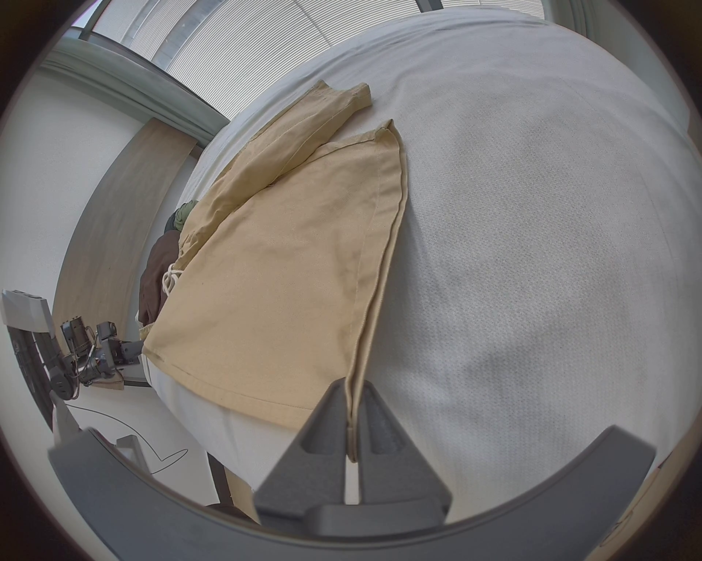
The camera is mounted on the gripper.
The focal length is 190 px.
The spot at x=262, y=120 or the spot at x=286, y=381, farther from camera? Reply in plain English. In this photo, of the spot at x=262, y=120 and the spot at x=286, y=381, the more distant one is the spot at x=262, y=120.
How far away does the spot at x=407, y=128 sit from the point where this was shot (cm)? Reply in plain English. The photo places the spot at x=407, y=128 at a depth of 14.5 cm.
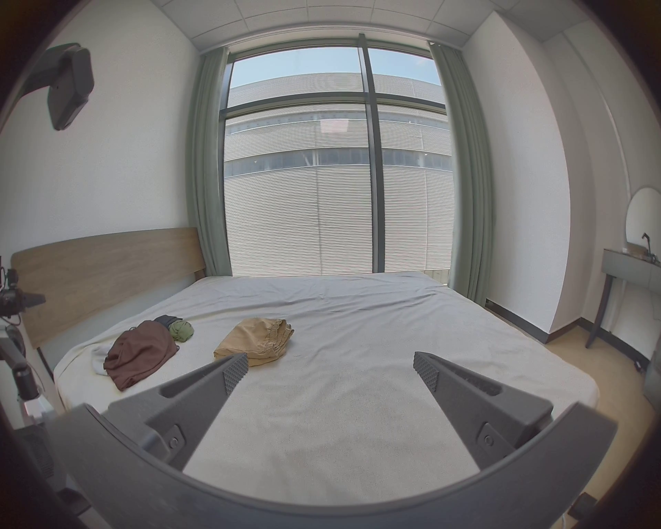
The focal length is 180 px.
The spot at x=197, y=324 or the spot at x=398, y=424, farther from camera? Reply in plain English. In this photo, of the spot at x=197, y=324 and the spot at x=398, y=424, the more distant one is the spot at x=197, y=324.
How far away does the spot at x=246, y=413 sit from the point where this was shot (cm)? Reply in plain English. The photo places the spot at x=246, y=413 at a depth of 32.1 cm.
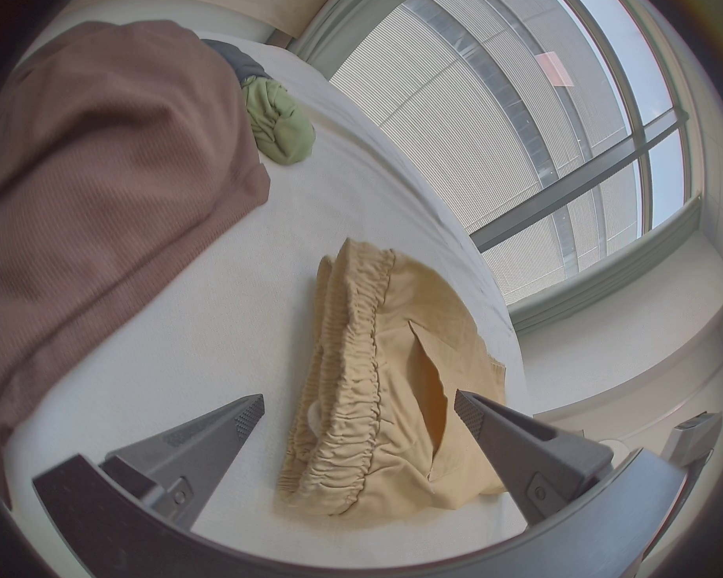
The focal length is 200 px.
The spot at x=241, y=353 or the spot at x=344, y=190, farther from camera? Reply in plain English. In this photo, of the spot at x=241, y=353 and the spot at x=344, y=190, the more distant one is the spot at x=344, y=190.
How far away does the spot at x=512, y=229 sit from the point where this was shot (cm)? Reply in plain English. The photo places the spot at x=512, y=229 at a depth of 113.9 cm.
